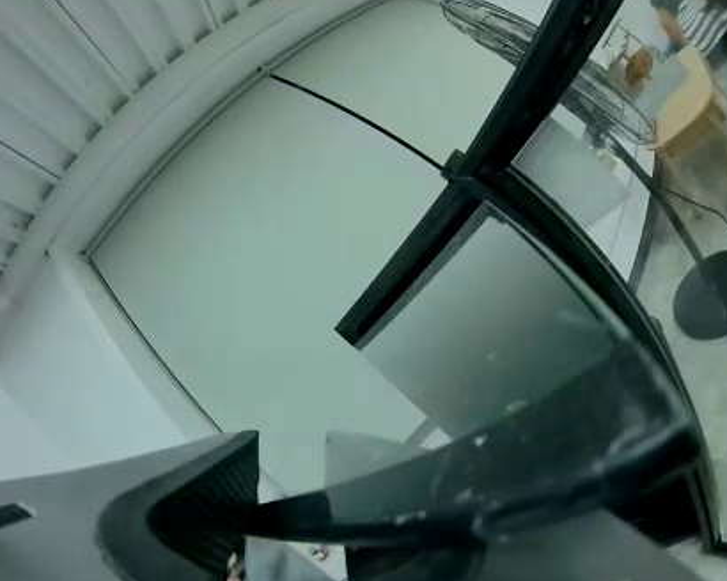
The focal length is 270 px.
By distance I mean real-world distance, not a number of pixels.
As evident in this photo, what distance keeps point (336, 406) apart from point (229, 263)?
32.58 inches

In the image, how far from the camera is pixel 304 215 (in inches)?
48.45

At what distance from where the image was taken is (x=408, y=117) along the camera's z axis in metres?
1.370

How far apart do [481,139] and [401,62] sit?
180.9 centimetres

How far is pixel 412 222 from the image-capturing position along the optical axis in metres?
1.267

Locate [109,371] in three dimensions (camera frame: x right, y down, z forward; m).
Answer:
(-1.121, 0.376, 0.829)

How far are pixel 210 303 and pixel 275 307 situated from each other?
1.081 feet

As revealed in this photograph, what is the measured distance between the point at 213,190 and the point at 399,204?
96.8 centimetres

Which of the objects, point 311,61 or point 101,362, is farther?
point 311,61

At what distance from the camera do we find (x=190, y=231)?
46.02 inches

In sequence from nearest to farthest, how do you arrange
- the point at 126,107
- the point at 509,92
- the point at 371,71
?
the point at 509,92, the point at 126,107, the point at 371,71

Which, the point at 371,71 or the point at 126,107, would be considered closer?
the point at 126,107

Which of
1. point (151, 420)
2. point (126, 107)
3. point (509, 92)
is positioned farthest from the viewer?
point (126, 107)

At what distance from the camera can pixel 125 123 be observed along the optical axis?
981 mm

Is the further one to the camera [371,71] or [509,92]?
[371,71]

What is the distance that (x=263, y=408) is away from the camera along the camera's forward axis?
106.3cm

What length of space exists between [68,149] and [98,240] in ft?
1.902

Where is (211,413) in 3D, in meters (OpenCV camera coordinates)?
(-0.677, 0.582, 1.032)

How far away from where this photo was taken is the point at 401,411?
3.657ft

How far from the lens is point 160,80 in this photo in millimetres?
1037

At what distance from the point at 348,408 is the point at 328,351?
0.853 ft

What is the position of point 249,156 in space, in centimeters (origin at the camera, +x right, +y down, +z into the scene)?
(-59.2, -74.0, 126.8)

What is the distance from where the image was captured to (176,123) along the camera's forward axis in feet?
3.828
